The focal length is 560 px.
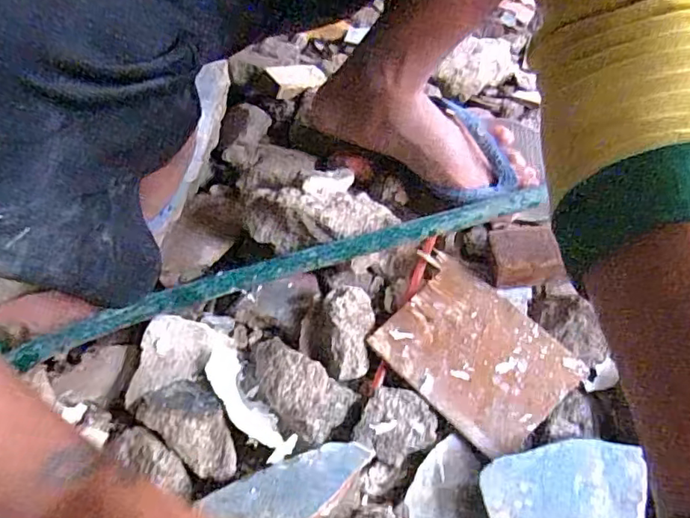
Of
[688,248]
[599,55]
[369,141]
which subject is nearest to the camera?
[688,248]

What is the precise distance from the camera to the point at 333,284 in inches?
21.39

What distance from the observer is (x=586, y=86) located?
0.240 metres

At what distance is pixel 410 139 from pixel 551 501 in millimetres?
321

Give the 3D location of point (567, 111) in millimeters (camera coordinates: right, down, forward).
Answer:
(98, -65, 244)

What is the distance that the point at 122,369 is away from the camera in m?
0.490

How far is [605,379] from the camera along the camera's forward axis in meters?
0.476

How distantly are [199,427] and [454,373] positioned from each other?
21.1 cm

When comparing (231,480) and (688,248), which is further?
(231,480)

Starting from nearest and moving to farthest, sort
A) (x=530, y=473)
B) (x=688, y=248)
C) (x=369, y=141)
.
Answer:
(x=688, y=248), (x=530, y=473), (x=369, y=141)

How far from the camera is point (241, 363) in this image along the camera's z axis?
1.644ft

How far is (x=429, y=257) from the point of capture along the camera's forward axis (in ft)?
1.733

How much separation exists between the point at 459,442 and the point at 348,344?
0.393 feet

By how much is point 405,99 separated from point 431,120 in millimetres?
40

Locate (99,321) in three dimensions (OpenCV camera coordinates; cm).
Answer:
(-20.7, 5.3, 47.3)

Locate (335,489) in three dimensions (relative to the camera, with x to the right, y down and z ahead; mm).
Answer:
(-7, 165, 399)

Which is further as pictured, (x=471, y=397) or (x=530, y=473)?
(x=471, y=397)

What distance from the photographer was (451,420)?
0.450 m

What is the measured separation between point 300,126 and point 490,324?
12.74 inches

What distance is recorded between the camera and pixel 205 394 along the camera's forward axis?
0.454 meters

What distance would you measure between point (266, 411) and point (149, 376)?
101 mm

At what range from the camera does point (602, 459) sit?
0.407 metres

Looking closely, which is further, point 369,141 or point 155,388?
point 369,141
